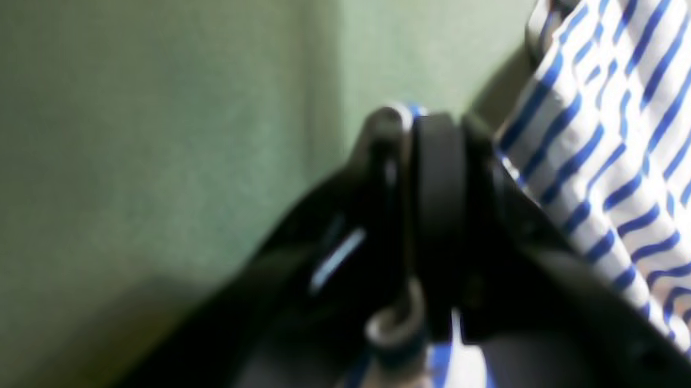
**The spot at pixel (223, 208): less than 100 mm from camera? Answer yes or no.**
No

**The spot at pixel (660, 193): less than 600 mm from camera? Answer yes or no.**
Yes

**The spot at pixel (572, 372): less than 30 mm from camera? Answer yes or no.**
No

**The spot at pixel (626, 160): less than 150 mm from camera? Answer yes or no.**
No

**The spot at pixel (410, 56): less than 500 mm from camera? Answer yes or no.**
Yes

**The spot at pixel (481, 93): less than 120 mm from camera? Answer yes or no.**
No

